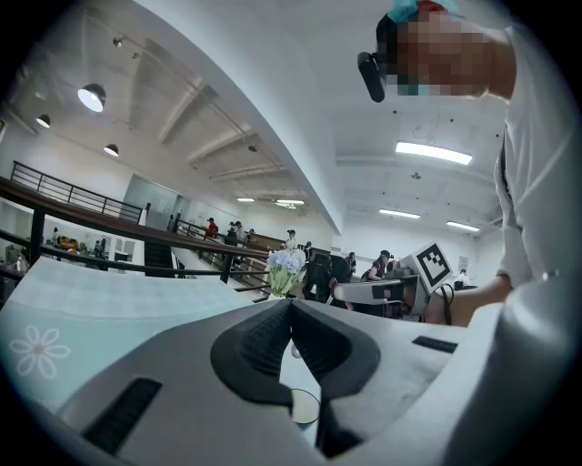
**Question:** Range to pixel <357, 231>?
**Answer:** 16.1 feet.

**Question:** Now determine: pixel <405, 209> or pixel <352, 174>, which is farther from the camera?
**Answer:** Pixel <405, 209>.

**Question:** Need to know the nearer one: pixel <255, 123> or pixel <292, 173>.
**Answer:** Pixel <255, 123>.

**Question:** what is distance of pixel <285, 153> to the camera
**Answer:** 5.0 feet.

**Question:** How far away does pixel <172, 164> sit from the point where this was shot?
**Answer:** 12.7 feet.

